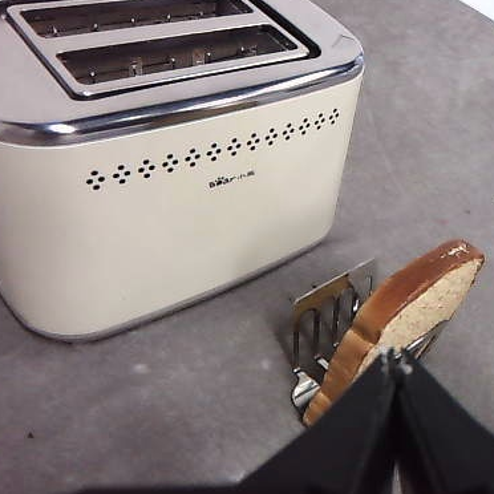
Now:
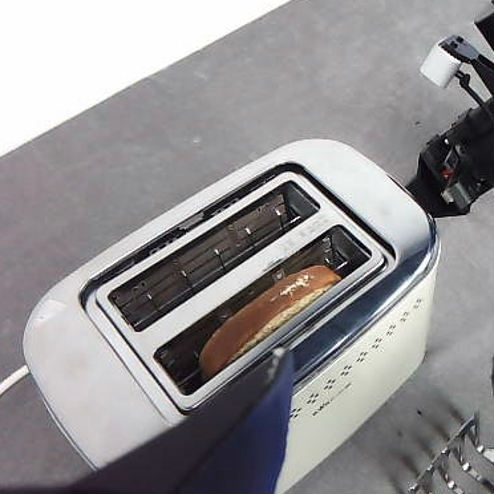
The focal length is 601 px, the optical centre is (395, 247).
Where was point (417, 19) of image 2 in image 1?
[362, 17]
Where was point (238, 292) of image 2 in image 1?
[157, 41]
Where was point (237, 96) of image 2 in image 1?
hidden
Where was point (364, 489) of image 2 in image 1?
[242, 337]
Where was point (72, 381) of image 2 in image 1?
out of view
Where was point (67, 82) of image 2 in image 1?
out of view
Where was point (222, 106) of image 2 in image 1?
hidden
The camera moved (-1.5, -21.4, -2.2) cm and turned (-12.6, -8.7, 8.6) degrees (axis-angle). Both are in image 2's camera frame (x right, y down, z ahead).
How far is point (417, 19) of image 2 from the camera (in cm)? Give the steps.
Same point in image 1: (362, 17)
Lens distortion: small
Corrected for the turn = (362, 17) rotated by (12.6, 8.7, -8.6) degrees = (406, -149)
Shift in y = -149 - 19 = -168 px
Pixels from centre = -149 - 247 = -396 px
Depth = (focal length · move down - pixels from centre · move ahead) / shift = (601 · (-21.4) - (-396) · (-2.2)) / (-168) = (-12861.4 - 871.2) / (-168) = -13732.6 / (-168) = 81.7 cm
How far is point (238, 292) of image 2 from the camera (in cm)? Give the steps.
Same point in image 1: (157, 41)
Lens distortion: small
Corrected for the turn = (157, 41) rotated by (12.6, 8.7, -8.6) degrees = (201, -70)
Shift in y = -70 - 292 = -362 px
Pixels from centre = -70 - 247 = -317 px
Depth = (focal length · move down - pixels from centre · move ahead) / shift = (601 · (-21.4) - (-317) · (-2.2)) / (-362) = (-12861.4 - 697.4) / (-362) = -13558.8 / (-362) = 37.5 cm
